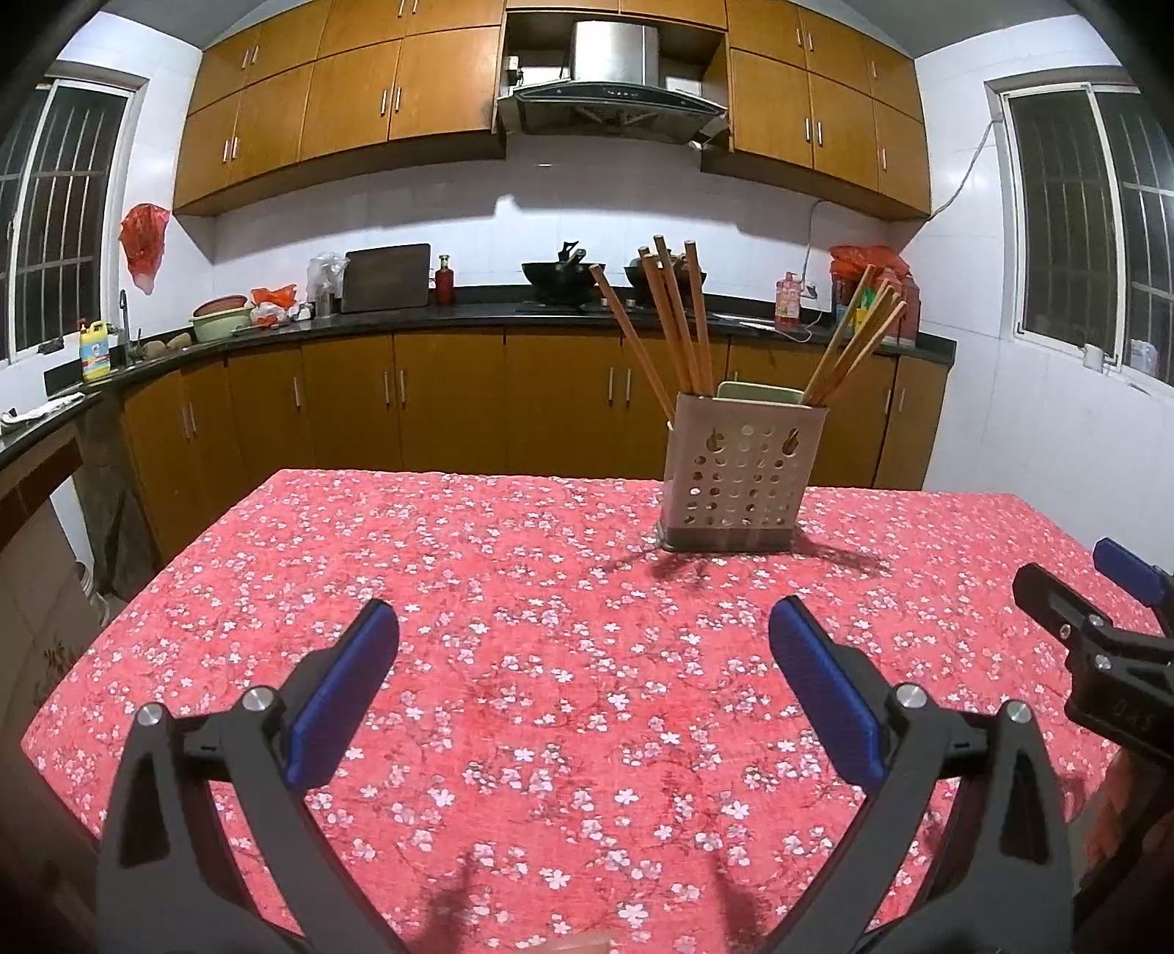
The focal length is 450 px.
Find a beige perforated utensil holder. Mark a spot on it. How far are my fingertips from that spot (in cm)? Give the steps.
Where the fingertips would meet: pixel (584, 596), depth ≈ 13.1 cm
Beige perforated utensil holder: pixel (739, 459), depth ≈ 37.1 cm
Forward = object depth − fingertip depth = 37.1 − 13.1 = 24.0 cm
Right of the fingertips ≈ 13.3 cm
Down from the fingertips ≈ -5.2 cm
Distance = √(forward² + right² + down²) = √(24.0² + 13.3² + (-5.2)²) = 27.9 cm
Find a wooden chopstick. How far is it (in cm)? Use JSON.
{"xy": [706, 365], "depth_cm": 32.6}
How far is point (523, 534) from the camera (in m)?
0.42
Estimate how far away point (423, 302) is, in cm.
180.6
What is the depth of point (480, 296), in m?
1.86
